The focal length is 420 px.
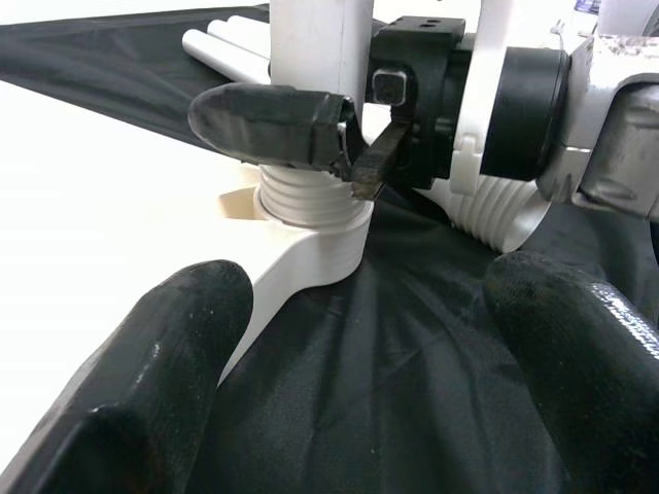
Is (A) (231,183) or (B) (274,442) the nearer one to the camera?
(B) (274,442)

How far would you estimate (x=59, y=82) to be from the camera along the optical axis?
28.4 cm

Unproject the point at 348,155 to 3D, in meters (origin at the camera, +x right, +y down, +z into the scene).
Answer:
(0.004, -0.025, 0.117)

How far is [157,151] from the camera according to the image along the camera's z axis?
0.21 m

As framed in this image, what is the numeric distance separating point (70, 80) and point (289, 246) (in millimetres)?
244

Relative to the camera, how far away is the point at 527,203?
0.579ft

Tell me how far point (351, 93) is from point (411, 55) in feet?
0.07

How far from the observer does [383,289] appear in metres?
0.17

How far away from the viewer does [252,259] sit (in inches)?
5.65

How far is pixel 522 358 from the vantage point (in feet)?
0.27

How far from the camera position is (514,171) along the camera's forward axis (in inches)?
5.17

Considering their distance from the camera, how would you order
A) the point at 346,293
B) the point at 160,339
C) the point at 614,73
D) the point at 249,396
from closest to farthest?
the point at 160,339 < the point at 614,73 < the point at 249,396 < the point at 346,293

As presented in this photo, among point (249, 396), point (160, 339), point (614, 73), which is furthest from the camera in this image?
point (249, 396)

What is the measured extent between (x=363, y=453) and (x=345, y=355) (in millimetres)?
34

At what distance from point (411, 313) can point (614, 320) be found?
0.10 metres

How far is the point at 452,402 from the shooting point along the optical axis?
13.7 cm

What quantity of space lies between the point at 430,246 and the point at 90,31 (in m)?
0.37

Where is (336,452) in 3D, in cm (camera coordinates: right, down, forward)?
(0.0, 6.0, 12.1)

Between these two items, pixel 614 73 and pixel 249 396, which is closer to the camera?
pixel 614 73

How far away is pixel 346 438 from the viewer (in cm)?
12.4

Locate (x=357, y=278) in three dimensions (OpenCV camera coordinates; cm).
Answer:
(1.0, 1.4, 17.8)

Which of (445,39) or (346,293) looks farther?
(346,293)

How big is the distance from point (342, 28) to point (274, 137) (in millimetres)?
36
